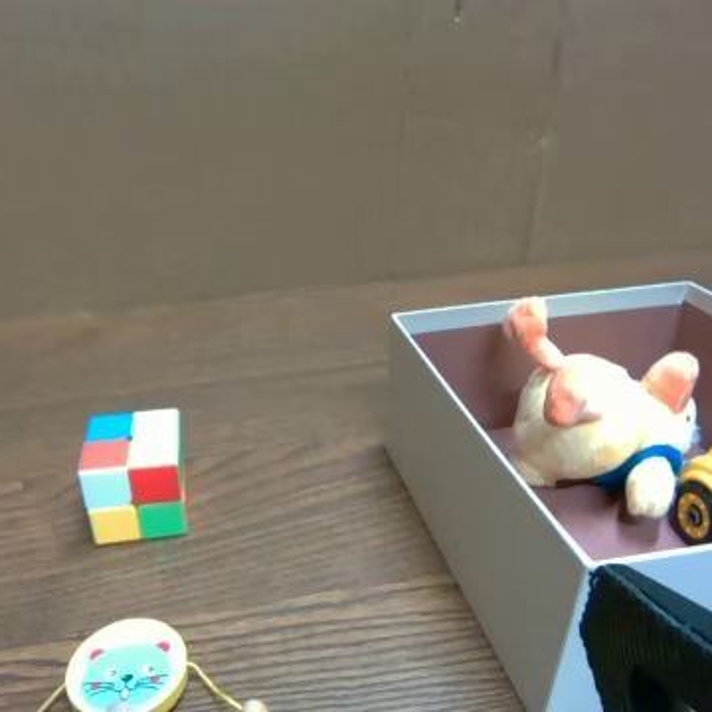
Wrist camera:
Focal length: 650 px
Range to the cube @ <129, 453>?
32.3 centimeters.
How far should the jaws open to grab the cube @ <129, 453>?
5.0 centimeters.
